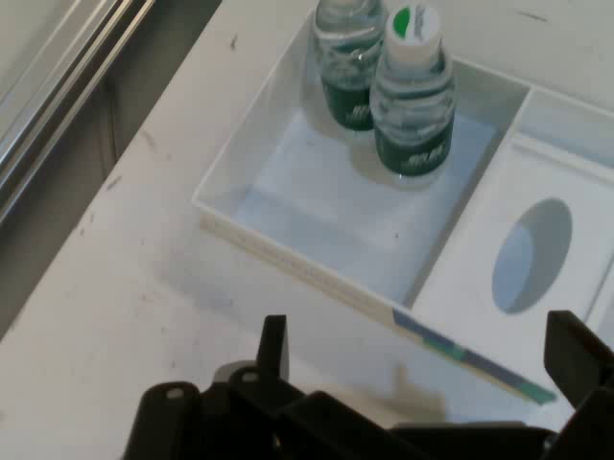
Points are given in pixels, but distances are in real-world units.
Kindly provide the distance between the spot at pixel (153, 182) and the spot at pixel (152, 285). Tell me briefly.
I get 0.10 metres.
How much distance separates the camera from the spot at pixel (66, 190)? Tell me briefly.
It's 0.82 metres away.
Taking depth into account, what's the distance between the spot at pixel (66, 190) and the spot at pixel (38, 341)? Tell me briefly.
They're about 0.34 metres apart.
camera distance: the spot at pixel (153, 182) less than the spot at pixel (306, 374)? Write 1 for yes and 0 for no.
0
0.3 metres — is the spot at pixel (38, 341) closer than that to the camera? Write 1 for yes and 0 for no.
0
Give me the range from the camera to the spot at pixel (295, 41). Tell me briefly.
0.49 metres, roughly.
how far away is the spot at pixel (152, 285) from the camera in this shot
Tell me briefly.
It's roughly 0.52 metres from the lens.
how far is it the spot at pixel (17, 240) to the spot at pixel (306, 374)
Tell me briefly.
Estimated: 0.49 metres.
